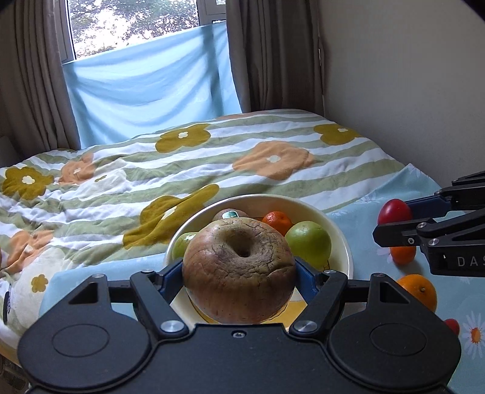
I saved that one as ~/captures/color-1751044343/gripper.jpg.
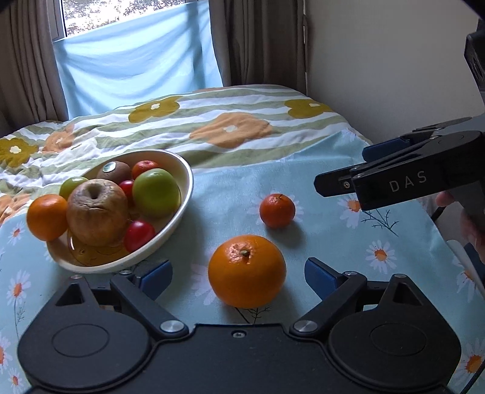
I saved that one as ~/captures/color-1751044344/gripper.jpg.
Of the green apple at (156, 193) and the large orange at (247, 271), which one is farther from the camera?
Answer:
green apple
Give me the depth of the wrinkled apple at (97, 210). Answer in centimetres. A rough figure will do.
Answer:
18
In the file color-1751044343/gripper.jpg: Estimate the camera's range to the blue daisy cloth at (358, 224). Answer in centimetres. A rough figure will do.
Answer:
29
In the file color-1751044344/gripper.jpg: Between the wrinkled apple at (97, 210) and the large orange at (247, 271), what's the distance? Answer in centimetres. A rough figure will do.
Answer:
15
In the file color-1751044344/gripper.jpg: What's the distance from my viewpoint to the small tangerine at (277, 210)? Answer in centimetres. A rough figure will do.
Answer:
22
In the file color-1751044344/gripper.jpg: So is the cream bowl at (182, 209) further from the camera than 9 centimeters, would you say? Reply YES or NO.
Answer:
YES
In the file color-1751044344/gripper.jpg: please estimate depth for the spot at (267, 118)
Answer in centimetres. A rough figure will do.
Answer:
82
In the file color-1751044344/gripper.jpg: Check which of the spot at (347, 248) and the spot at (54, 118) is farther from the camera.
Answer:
spot at (54, 118)
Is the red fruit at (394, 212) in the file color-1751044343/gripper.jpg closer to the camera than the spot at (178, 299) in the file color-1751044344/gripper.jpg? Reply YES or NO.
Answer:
YES
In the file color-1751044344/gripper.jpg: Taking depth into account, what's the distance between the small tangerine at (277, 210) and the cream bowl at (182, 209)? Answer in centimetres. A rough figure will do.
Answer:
9
